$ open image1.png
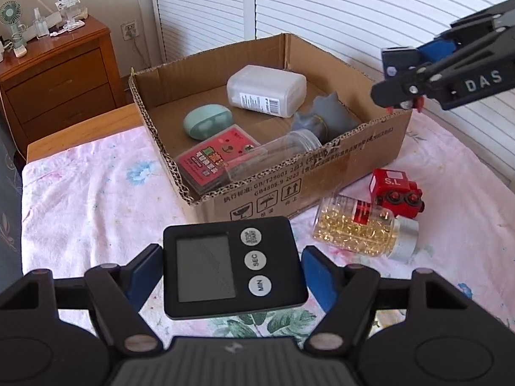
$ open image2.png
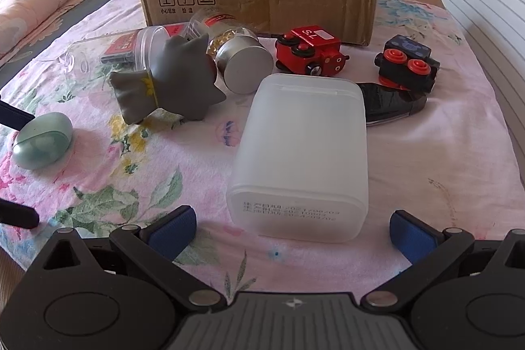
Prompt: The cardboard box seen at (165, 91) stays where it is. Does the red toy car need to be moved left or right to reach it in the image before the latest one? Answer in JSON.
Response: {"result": "left"}

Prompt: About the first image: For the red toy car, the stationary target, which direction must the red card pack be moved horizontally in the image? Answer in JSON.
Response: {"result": "right"}

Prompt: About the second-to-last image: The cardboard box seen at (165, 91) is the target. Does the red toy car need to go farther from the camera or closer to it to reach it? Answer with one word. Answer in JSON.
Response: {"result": "farther"}

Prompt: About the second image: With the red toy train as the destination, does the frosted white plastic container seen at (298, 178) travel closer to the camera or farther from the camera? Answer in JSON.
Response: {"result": "farther"}

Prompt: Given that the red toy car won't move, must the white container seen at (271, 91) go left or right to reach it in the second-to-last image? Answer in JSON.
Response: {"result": "right"}

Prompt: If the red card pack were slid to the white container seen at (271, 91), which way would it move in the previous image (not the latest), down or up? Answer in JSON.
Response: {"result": "up"}

